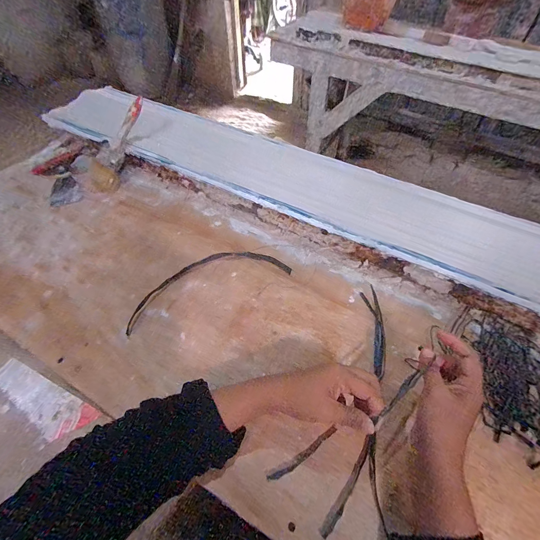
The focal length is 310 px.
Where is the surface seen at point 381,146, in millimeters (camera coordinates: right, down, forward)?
(834, -923, 2296)

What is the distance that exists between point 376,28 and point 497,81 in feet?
1.524

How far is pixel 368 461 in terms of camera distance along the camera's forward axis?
13.98 inches

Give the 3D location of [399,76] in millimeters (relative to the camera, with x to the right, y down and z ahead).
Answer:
(493, -733, 1164)

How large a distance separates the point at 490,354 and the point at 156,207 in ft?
2.044

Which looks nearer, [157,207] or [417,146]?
[157,207]

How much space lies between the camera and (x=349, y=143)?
2319 millimetres

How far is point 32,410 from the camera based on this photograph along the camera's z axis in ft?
3.673

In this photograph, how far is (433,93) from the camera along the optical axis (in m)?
1.155

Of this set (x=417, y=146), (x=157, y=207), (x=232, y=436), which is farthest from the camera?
(x=417, y=146)

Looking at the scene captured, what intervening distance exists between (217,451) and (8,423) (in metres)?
1.190

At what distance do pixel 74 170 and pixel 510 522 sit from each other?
90.4 centimetres

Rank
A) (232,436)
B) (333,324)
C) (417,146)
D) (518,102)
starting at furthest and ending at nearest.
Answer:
1. (417,146)
2. (518,102)
3. (333,324)
4. (232,436)

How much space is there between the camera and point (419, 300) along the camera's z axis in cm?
49.5

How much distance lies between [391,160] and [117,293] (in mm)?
2337

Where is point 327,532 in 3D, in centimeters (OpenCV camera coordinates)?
(5.9, 27.1, 31.7)

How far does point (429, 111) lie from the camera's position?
2.065m

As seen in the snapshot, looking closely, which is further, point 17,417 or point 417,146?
point 417,146

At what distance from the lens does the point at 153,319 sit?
463mm

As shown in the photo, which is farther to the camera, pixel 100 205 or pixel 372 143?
pixel 372 143

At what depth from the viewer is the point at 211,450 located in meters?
0.350

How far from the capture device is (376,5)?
1074mm

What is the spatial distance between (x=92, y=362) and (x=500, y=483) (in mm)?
527
